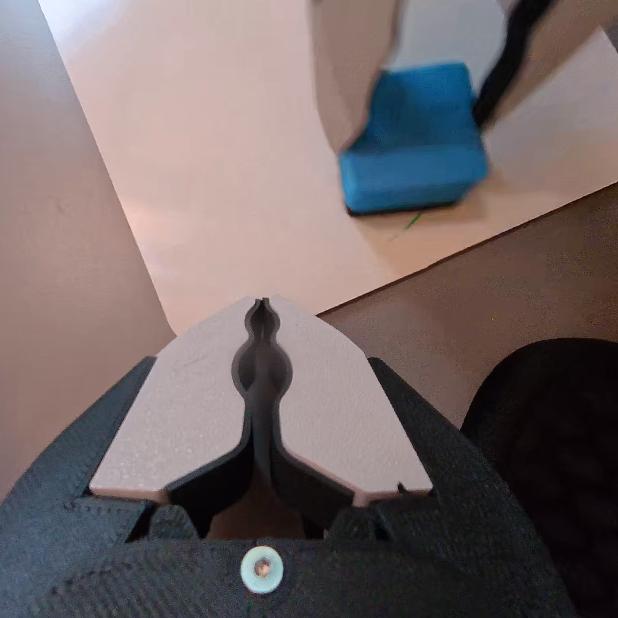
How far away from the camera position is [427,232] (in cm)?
16.2

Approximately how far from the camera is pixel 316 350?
99 millimetres

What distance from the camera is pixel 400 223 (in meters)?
0.16

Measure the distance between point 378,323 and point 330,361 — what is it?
0.06 meters

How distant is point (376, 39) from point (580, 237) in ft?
0.41

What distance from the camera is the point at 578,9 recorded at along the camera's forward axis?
0.366 feet

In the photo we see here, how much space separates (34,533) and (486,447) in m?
0.14

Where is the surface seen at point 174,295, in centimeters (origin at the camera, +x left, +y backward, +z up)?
(5.7, -14.4, 0.5)

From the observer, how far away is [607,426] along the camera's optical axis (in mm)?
139

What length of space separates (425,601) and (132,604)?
38mm

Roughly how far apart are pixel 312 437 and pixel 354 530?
0.77 inches

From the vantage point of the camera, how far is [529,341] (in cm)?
16.0

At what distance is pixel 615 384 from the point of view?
0.471ft

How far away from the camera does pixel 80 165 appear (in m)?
0.15

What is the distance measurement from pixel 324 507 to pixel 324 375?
31 mm

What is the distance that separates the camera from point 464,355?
15.5cm

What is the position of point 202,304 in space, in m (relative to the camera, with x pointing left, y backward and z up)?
(0.045, -0.145, 0.001)

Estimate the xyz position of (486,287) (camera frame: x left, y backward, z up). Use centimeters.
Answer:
(-7.3, -16.2, 0.8)
